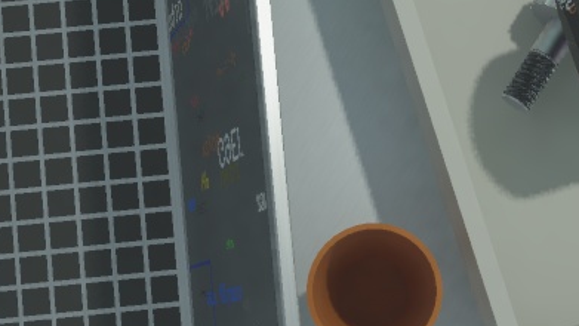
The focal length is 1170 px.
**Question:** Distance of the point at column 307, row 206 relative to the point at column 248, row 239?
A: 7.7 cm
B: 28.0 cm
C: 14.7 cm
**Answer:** C

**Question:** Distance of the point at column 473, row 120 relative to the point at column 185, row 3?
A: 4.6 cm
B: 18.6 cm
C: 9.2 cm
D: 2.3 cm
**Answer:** B

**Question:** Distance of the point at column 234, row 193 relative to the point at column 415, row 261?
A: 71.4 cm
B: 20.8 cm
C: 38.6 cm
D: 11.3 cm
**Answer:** D

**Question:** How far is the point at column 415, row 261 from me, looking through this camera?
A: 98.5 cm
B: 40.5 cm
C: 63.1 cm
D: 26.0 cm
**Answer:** C

